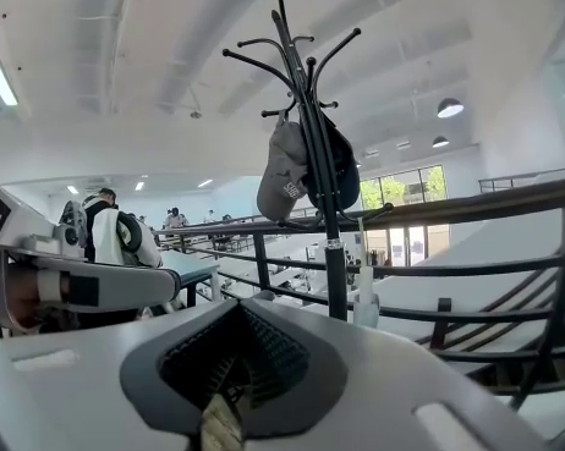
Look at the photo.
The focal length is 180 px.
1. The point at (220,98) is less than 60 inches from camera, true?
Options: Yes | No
No
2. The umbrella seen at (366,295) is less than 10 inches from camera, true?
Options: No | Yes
No
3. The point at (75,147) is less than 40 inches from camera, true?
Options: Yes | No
No
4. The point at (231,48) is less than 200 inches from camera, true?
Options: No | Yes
Yes
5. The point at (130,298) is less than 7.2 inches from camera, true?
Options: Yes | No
Yes
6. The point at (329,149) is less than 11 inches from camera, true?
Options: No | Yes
No
